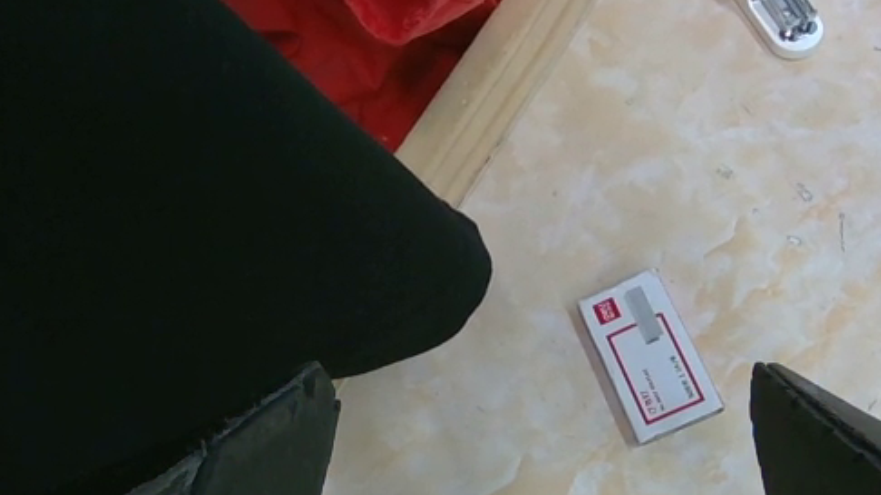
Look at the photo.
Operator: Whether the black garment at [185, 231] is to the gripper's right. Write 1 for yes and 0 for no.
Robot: 0
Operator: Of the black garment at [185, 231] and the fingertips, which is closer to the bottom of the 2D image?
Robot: The fingertips are nearer the bottom of the 2D image than the black garment at [185, 231].
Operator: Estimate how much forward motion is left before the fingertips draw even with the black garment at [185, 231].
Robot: Something like 0.8cm.
